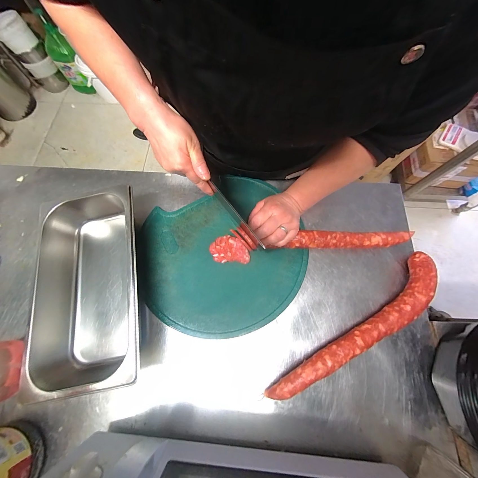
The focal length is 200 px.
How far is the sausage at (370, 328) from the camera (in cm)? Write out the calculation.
Edges: (278, 400), (431, 258)
Actual span ≈ 34.4 cm
Span in the image = √((431 - 278)² + (400 - 258)²) = 209 px
Distance = focal length × actual span / span in the image = 200 × 34.4 / 209 = 32.9 cm
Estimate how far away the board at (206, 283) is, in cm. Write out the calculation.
Edges: (138, 257), (308, 257)
Actual span ≈ 32.9 cm
Span in the image = 308 - 138 = 170 px
Distance = focal length × actual span / span in the image = 200 × 32.9 / 170 = 38.7 cm
